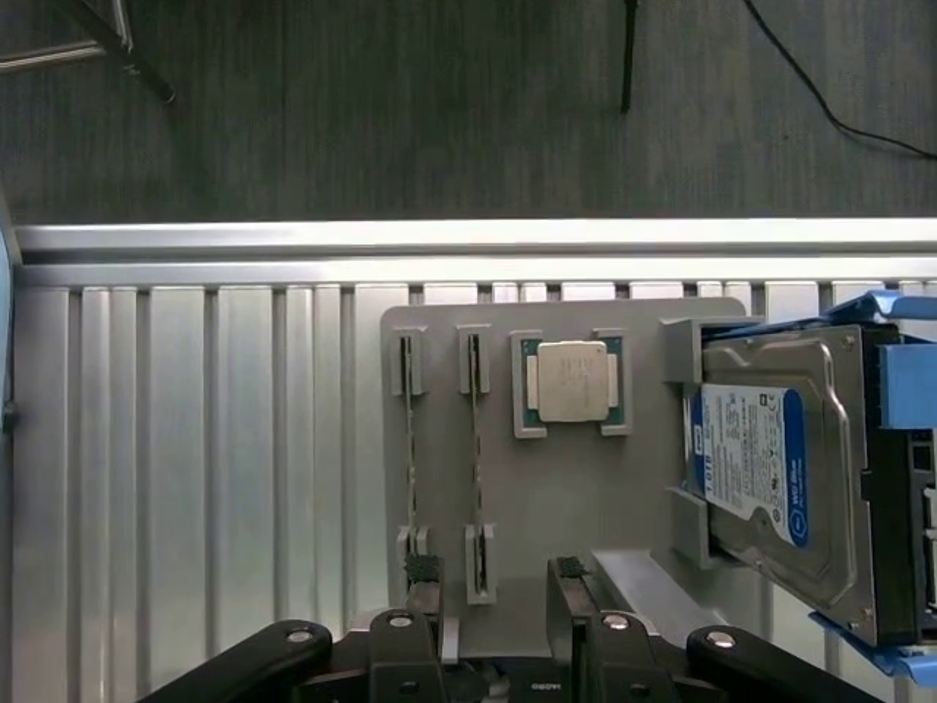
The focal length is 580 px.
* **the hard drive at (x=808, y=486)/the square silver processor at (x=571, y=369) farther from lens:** square silver processor
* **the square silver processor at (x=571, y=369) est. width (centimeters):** 4
